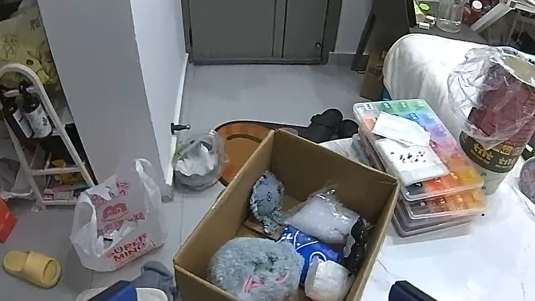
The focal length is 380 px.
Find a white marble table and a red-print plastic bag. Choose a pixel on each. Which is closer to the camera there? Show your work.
White marble table: pixel (474, 260), depth ≈ 44.7 cm
Red-print plastic bag: pixel (116, 222), depth ≈ 103.4 cm
Depths: 44.7 < 103.4
Closer: white marble table
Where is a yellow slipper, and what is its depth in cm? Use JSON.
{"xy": [32, 268], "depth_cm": 108.3}
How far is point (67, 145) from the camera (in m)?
1.094
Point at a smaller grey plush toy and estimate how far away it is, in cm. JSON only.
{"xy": [266, 199], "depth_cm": 44.0}
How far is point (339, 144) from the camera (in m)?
0.577
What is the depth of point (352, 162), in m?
0.412
